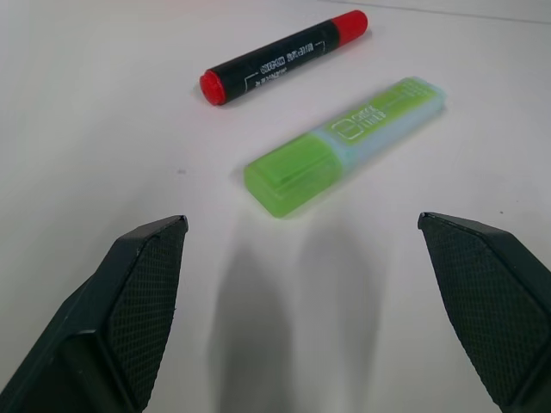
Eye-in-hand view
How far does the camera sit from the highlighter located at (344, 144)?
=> 148 millimeters
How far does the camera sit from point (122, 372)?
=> 60 millimeters
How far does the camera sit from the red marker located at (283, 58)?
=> 194 millimeters
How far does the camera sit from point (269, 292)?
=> 114 millimeters
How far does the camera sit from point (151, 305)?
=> 72 millimeters
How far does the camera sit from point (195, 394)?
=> 92 millimeters
